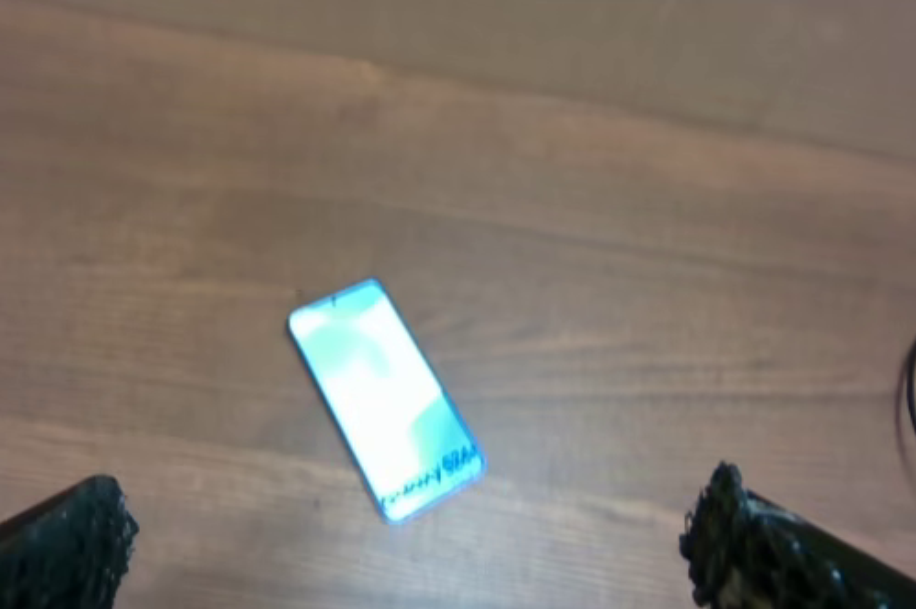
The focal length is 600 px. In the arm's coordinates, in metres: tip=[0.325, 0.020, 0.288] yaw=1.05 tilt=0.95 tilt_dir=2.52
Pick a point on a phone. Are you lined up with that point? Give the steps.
Phone: pixel (395, 415)
Going straight down, the gripper lands at: (345, 582)
Error right in the image ~ 0.026 m
Error up in the image ~ 0.101 m
Image right, in the arm's axes = (cos(yaw), sin(yaw)) = (cos(1.05), sin(1.05)) = (0.498, 0.867)
Image up, in the arm's axes = (-sin(yaw), cos(yaw)) = (-0.867, 0.498)
Move = error right * image right + error up * image up = 0.026 * (0.498, 0.867) + 0.101 * (-0.867, 0.498) = (-0.075, 0.073) m
Goal = tip + move = (0.325, 0.020) + (-0.075, 0.073) = (0.250, 0.093) m
Distance to move = sqrt((-0.075)**2 + 0.073**2) = 0.105 m
Lined up (within 0.02 m)? 0.105 >= 0.02, so no
